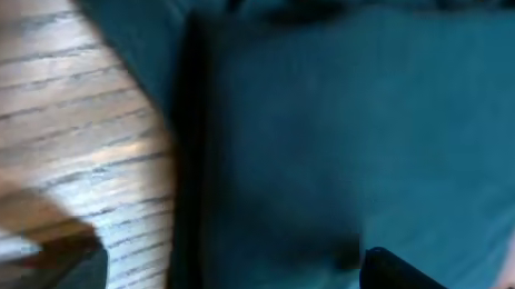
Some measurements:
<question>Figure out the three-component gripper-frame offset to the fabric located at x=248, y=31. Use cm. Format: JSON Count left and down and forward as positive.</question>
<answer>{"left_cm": -0.4, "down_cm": -5.5, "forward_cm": 2.0}</answer>
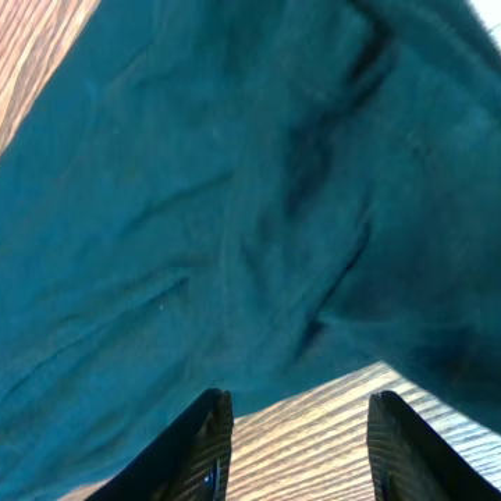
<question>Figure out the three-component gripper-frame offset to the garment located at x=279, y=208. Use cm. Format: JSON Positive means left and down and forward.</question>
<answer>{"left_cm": 0.7, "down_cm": -1.9, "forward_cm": 7.4}</answer>
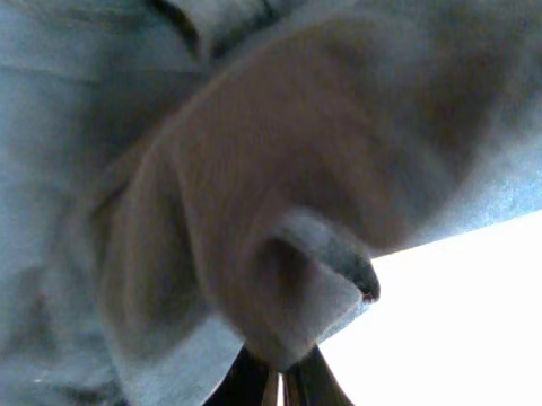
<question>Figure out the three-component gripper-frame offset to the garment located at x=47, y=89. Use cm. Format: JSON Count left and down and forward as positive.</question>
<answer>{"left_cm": 6.4, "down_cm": -5.6, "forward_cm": 3.2}</answer>
